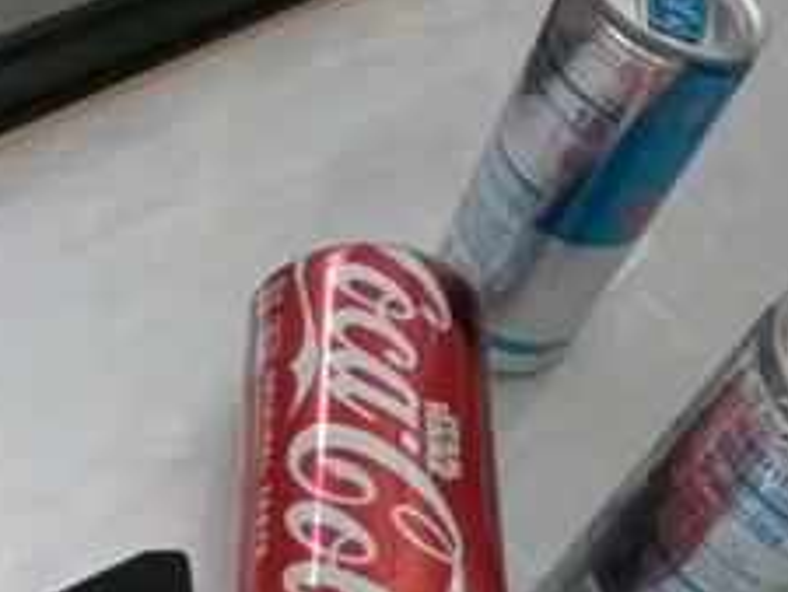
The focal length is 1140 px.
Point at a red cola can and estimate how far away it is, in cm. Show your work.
Pixel: (369, 516)
Edges: (246, 506), (495, 506)
Apparent size = 495 - 246 = 249 px
Physical size ≈ 5.7 cm
Depth = focal length * physical size / apparent size = 1140 * 5.7 / 249 = 26.1 cm
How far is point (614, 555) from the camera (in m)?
0.271
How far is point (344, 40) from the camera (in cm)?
43.6
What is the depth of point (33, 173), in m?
0.350
